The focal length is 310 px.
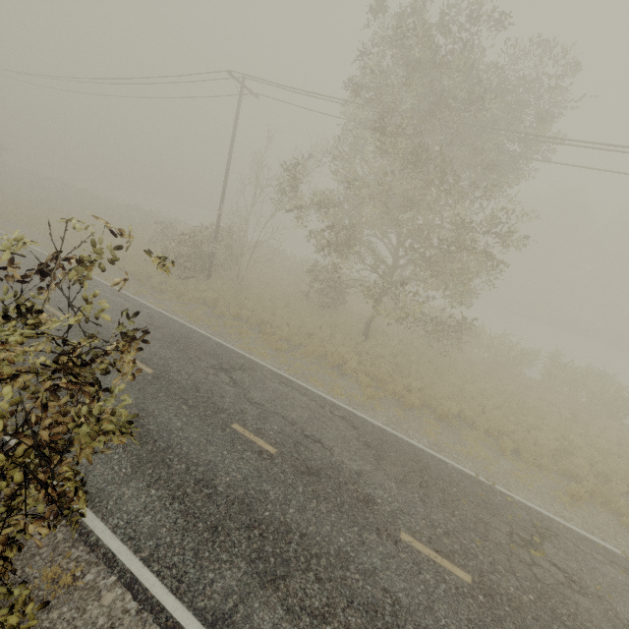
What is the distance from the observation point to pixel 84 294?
12.8ft

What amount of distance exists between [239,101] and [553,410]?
2360 cm

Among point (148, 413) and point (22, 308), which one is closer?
point (22, 308)

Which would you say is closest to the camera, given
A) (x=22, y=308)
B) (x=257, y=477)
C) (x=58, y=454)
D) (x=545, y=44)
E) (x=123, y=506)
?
(x=22, y=308)

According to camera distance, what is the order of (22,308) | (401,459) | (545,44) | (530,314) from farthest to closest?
1. (530,314)
2. (545,44)
3. (401,459)
4. (22,308)

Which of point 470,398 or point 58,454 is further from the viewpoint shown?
point 470,398

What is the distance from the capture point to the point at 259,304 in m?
19.2

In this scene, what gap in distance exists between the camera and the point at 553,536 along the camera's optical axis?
8078 mm

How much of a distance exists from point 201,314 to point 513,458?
14.5 metres

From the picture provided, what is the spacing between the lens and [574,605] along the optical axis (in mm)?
6457

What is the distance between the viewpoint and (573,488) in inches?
391

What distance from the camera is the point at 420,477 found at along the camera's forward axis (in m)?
8.84

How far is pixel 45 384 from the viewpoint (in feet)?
11.9

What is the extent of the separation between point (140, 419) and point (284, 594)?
17.8ft

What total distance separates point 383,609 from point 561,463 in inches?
367

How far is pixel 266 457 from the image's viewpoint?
8.12 metres

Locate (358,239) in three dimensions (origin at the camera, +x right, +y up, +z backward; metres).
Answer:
(2.03, 3.50, -14.63)

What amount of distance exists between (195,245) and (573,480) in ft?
72.9

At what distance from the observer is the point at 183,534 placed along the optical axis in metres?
6.01

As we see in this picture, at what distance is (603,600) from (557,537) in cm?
142

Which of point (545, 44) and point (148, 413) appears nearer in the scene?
point (148, 413)

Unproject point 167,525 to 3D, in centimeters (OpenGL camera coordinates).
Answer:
(-285, -409, -610)
